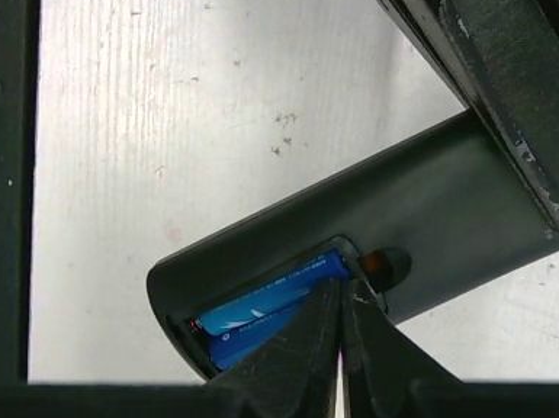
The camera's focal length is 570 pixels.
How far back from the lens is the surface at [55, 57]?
about 28.3 cm
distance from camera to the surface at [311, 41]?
about 28.2 cm
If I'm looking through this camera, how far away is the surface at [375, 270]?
about 14.2 cm
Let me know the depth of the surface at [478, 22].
about 11.3 cm
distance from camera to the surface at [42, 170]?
about 29.1 cm
